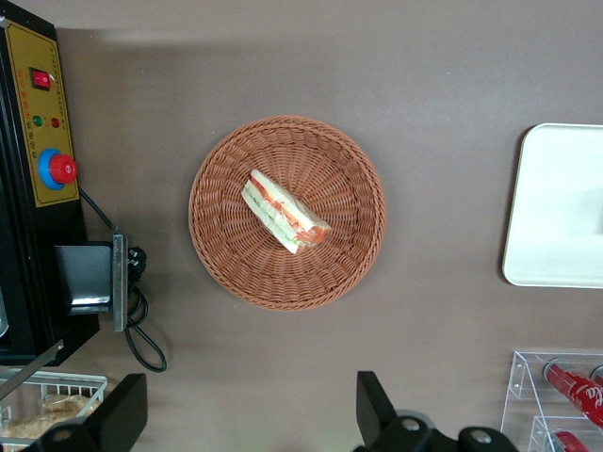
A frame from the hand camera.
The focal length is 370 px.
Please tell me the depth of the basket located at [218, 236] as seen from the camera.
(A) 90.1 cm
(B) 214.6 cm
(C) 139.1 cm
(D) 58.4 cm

D

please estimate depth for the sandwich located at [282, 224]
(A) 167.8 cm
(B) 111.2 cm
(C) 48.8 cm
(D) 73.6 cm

C

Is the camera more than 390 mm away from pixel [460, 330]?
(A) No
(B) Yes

B

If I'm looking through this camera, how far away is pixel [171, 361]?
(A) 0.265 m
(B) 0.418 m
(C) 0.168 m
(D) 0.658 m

D

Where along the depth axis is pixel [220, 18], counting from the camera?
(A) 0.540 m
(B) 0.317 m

A

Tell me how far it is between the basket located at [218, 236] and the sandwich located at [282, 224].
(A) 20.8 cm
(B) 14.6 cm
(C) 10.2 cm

B

